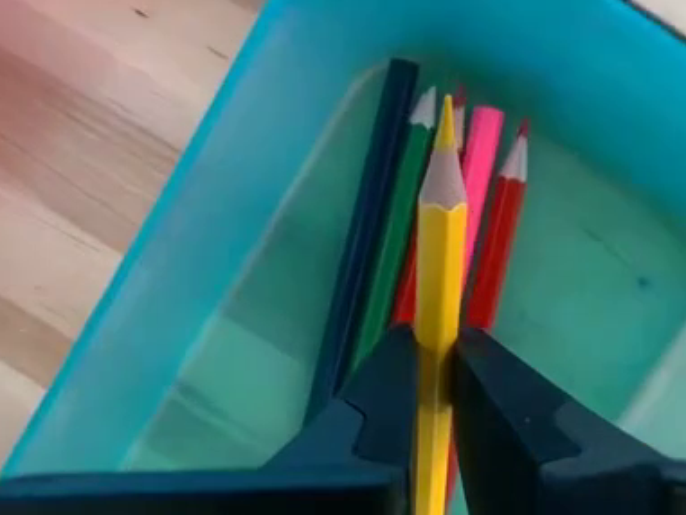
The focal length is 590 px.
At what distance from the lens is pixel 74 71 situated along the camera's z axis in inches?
6.29

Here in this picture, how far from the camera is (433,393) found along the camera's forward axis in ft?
0.314

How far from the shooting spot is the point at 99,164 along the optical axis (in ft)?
0.531

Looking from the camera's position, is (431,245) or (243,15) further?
(243,15)

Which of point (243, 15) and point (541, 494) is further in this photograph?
point (243, 15)

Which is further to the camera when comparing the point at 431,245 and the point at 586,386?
the point at 586,386

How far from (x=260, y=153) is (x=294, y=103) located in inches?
0.62

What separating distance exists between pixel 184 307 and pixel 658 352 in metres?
0.129

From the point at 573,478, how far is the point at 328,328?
10.7 centimetres

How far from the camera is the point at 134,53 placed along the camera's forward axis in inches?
6.23

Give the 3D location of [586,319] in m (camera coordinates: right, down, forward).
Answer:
(0.066, 0.017, 0.155)

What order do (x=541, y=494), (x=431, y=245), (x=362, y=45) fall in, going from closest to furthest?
(x=541, y=494)
(x=431, y=245)
(x=362, y=45)

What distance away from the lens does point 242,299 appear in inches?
6.40

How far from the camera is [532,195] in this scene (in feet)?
0.499

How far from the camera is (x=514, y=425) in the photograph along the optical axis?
0.218 ft

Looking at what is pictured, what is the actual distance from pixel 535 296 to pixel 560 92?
0.053 metres

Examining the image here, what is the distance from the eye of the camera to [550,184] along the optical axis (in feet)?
0.497

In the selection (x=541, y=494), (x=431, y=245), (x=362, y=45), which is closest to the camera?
(x=541, y=494)

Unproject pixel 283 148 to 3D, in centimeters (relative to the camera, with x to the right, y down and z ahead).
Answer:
(-1.5, -2.9, 15.5)

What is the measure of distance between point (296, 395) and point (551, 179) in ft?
0.299

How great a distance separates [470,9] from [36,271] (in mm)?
134

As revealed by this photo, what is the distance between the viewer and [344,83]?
0.153 m

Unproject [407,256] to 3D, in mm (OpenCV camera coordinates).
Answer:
(18, 0, 156)
